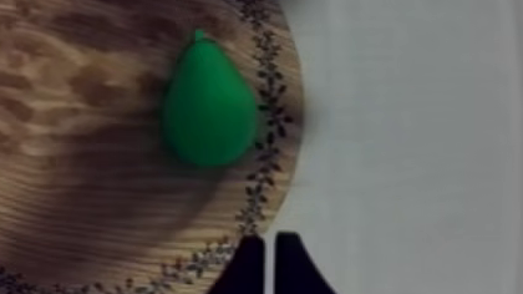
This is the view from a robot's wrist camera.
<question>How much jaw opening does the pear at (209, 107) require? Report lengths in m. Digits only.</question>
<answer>0.059</answer>
